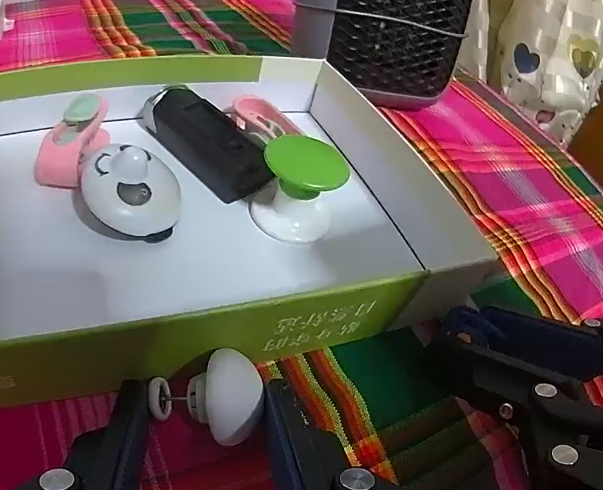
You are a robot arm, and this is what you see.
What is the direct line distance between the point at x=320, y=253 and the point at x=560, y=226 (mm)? 179 millimeters
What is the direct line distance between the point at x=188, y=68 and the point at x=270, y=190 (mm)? 78 millimeters
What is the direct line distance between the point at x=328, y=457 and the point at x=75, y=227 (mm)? 125 millimeters
